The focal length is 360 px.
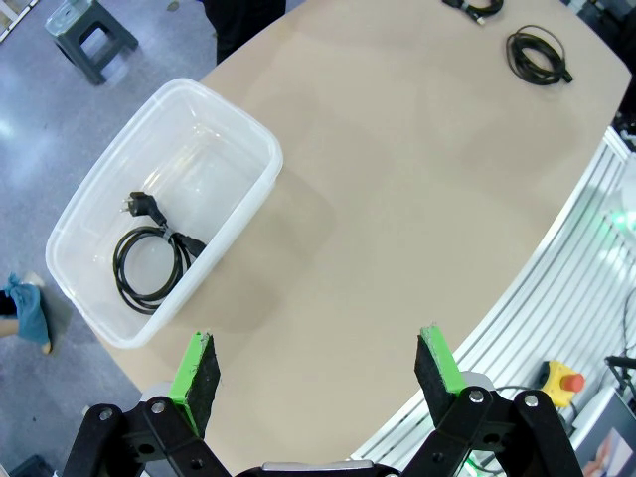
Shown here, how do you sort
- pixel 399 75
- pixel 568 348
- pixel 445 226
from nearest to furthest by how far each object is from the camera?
pixel 445 226 → pixel 399 75 → pixel 568 348

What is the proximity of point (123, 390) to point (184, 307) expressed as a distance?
121.7cm

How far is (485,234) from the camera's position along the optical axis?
1.685 ft

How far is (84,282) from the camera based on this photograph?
1.463 ft

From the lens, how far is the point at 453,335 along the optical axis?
49.6 cm

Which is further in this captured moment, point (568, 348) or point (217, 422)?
point (568, 348)

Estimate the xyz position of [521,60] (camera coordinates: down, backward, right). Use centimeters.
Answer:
(-34.6, -53.3, 38.2)

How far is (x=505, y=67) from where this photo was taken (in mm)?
553

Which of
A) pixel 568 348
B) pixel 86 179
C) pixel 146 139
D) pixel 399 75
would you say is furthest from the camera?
pixel 568 348

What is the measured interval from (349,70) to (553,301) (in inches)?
24.14

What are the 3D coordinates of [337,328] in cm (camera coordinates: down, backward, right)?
(11.7, -50.1, 2.9)

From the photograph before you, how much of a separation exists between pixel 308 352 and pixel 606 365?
0.721 m

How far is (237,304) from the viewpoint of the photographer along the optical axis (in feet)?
1.668

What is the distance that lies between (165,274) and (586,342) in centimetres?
86.0

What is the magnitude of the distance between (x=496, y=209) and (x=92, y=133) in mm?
1842

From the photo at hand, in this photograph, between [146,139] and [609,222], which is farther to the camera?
[609,222]

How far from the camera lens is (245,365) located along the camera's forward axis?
19.54 inches

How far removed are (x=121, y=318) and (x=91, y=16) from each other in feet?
5.278

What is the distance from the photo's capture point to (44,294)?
144.2 cm

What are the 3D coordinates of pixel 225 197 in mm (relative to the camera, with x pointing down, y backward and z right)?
(-71, -519, -136)

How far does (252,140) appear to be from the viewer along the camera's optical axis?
0.456 metres

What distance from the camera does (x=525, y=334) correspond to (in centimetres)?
63.5

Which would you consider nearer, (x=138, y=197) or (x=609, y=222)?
(x=138, y=197)
